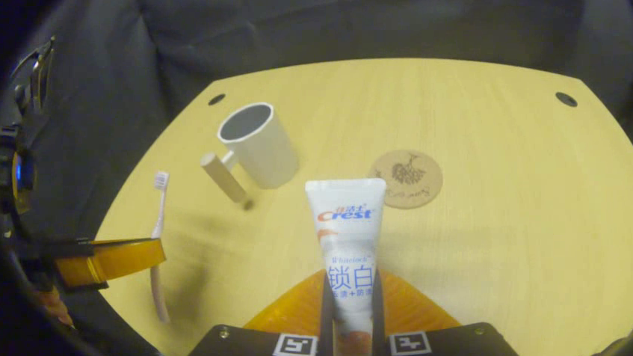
Question: Need the closer of the spot at (235,43) and the spot at (324,7) to the camera.
Answer: The spot at (324,7)

Question: Need the closer of the spot at (184,115) and the spot at (153,257) to the camera.
Answer: The spot at (153,257)

Question: Need the closer of the spot at (323,108) and the spot at (438,308) to the camera.
Answer: The spot at (438,308)

Question: What depth would a depth sensor at the camera report for the spot at (468,45)?
Answer: 41.0 centimeters

